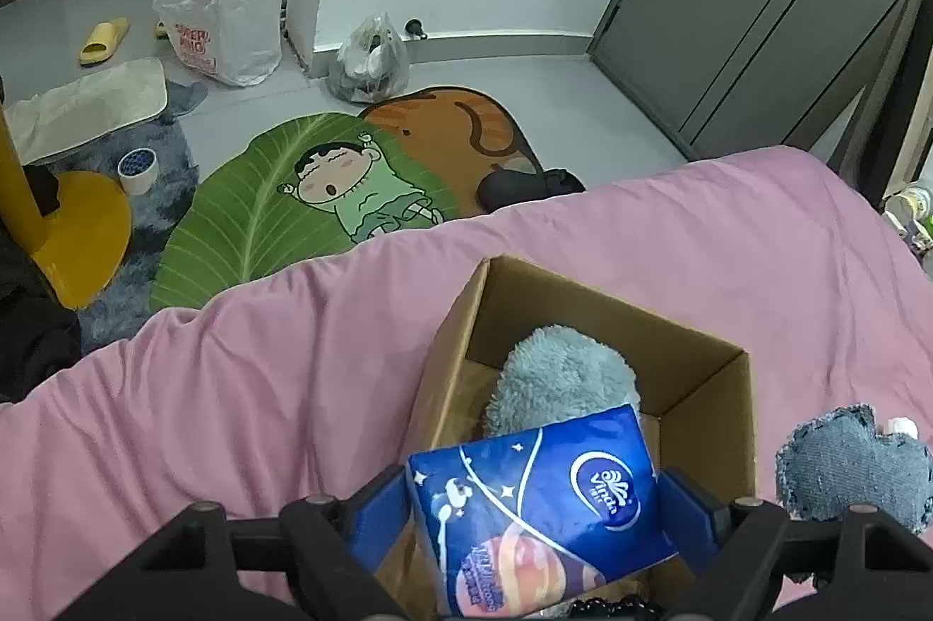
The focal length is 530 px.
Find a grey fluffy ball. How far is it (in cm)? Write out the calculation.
Position in the image: (556, 374)
Edges: (496, 385), (625, 362)
Size in the image = sqrt((625 - 496)^2 + (385 - 362)^2) = 131 px
Real size ≈ 6.3 cm
Depth = focal length * real size / size in the image = 530 * 6.3 / 131 = 25.5 cm
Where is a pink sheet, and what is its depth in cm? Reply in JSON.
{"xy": [278, 393], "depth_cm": 26.4}
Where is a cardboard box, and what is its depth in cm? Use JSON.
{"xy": [693, 380], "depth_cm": 29.6}
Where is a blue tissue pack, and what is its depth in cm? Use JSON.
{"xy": [529, 518], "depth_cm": 12.4}
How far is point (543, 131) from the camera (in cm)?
121.8
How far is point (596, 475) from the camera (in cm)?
13.4
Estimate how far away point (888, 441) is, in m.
0.147
